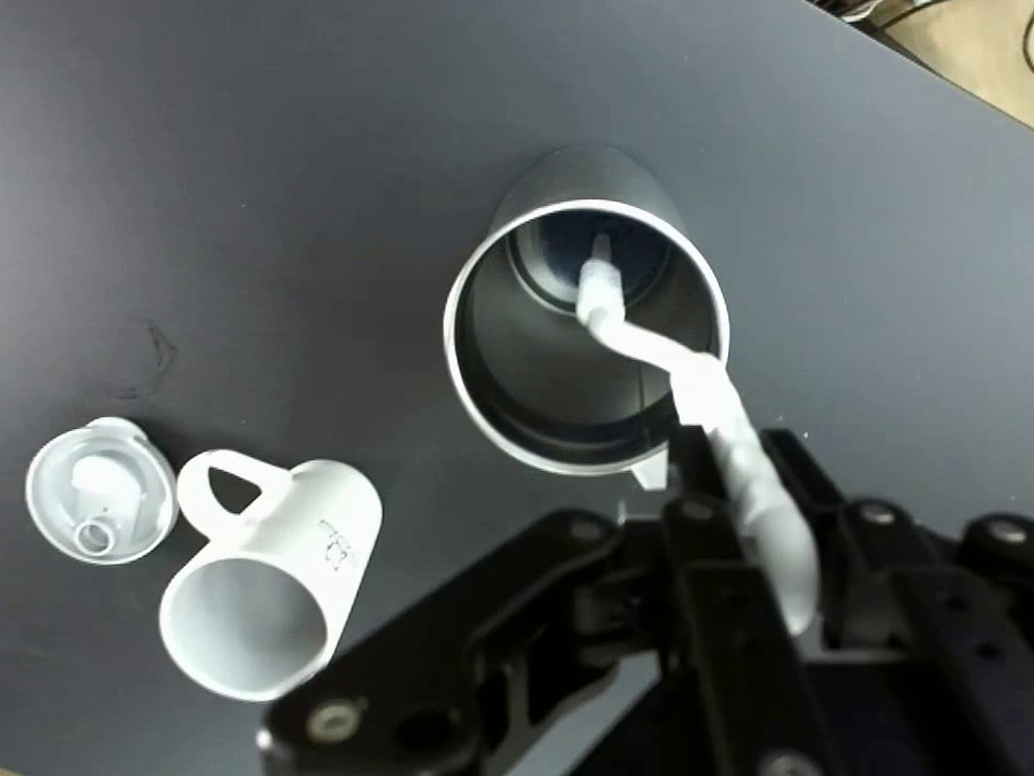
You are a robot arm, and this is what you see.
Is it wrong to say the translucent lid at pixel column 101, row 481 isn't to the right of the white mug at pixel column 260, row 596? no
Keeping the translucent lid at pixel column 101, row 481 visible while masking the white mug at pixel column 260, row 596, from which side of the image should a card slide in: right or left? right
